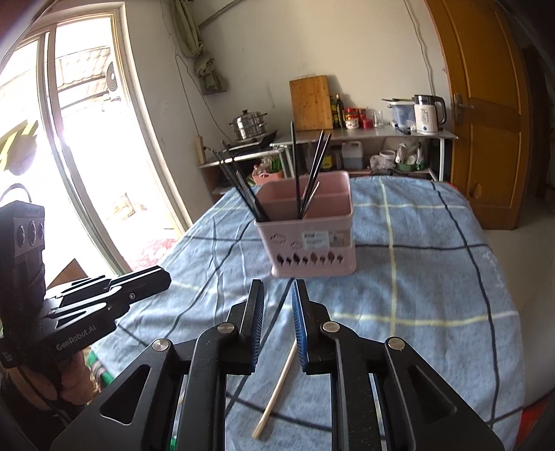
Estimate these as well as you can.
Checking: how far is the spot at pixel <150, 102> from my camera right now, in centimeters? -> 109.2 cm
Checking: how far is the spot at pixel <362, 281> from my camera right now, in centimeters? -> 30.8 cm
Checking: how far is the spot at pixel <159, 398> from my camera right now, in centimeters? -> 4.3 cm
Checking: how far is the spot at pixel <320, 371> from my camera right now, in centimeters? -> 6.7 cm
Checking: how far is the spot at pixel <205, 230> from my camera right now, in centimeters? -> 57.6 cm
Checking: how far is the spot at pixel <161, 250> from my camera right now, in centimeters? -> 197.6 cm
